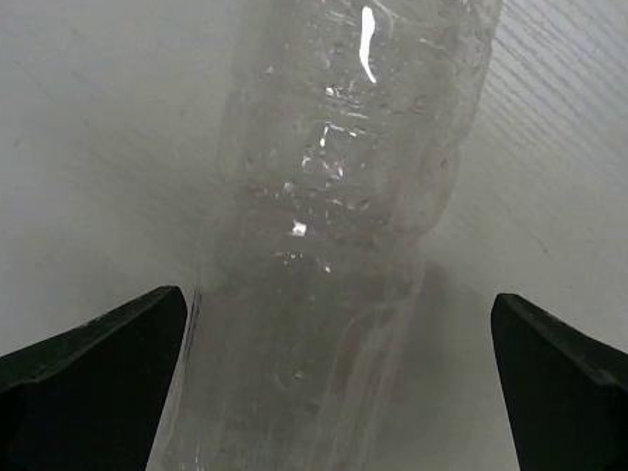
Q: what is distance of the point at column 348, row 162 to the camera
A: Roughly 175 mm from the viewpoint.
Q: What's the distance from my viewpoint to the point at column 330, row 167?
A: It's about 175 mm away.
Q: Tell me how far into the scene the point at column 497, row 270 sits, measured from the camera.
A: Its depth is about 182 mm.
Q: What's the z-distance of the point at column 23, row 139 from the camera?
A: 193 mm, roughly.
